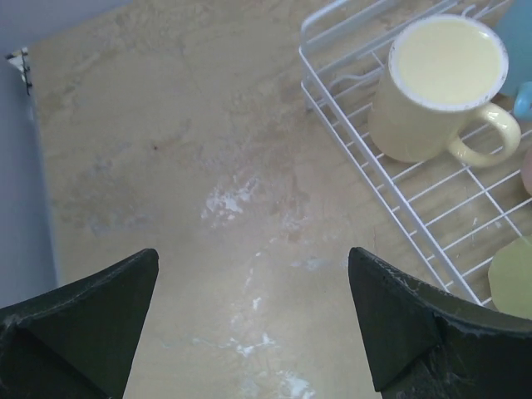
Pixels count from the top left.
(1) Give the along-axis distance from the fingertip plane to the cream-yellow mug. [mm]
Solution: 139 mm
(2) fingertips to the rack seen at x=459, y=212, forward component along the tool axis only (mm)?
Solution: 137 mm
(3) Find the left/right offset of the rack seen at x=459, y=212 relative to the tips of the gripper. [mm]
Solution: Right 208 mm
